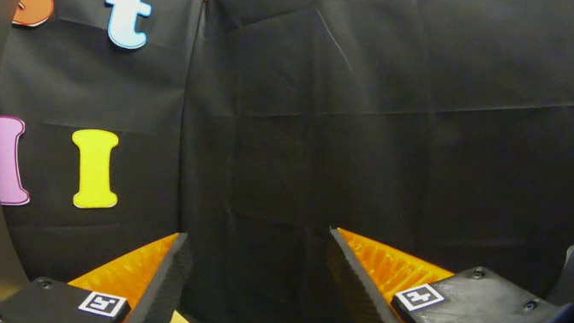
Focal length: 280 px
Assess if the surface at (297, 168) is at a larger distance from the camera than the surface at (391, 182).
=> Yes
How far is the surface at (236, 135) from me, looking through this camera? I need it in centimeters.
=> 84 cm
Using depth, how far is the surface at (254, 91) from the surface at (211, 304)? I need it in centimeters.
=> 95 cm
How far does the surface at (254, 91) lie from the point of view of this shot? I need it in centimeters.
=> 80 cm
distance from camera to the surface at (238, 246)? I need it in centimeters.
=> 86 cm
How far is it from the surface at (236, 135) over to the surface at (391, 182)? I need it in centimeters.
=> 49 cm
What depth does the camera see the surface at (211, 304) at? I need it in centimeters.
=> 96 cm
